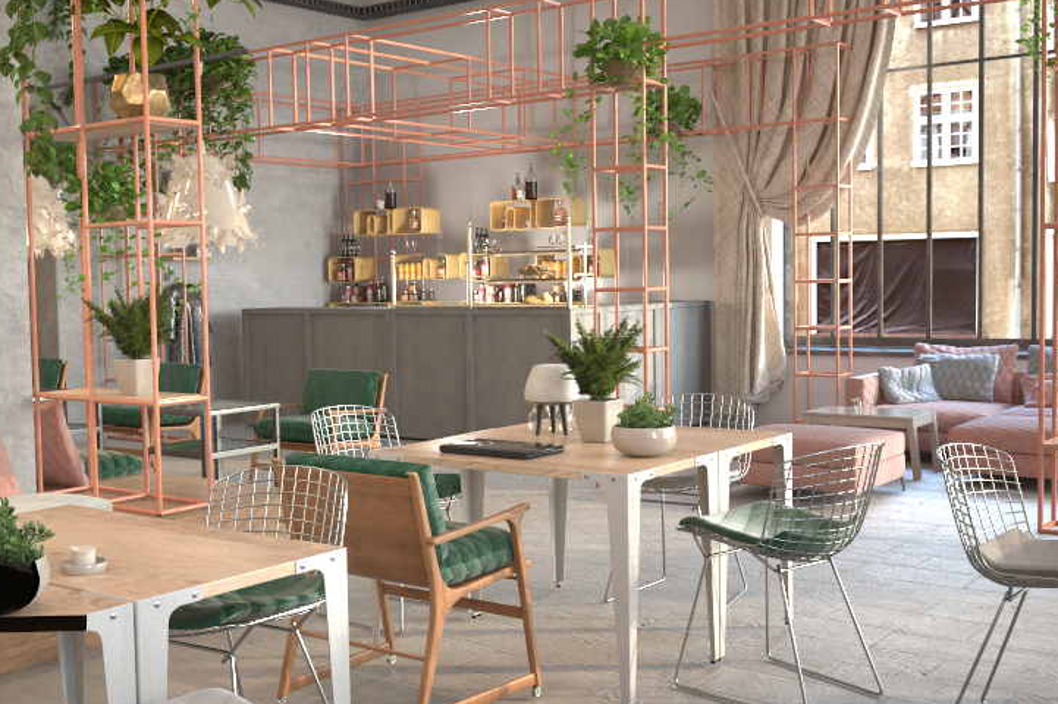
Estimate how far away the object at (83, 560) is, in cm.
318.7
